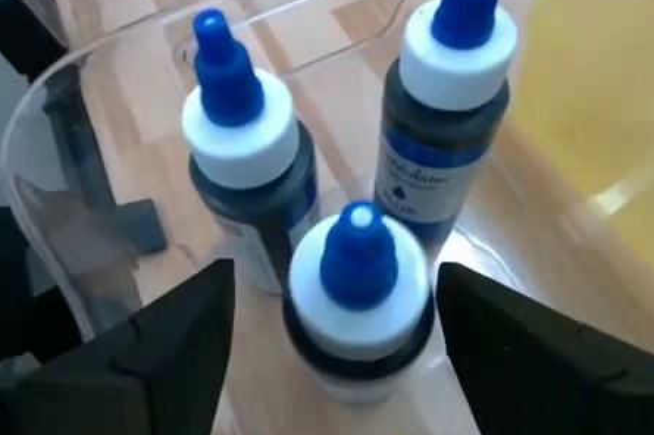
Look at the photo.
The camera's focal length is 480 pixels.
With x set to the blue-capped bottle at (444, 103)'s center column, would img[:, x:] contain the blue cap at (231, 88)'s center?
Answer: No
To help someone find the blue cap at (231, 88), should I tell them to look left of the blue-capped bottle at (444, 103) in the image?
Answer: Yes
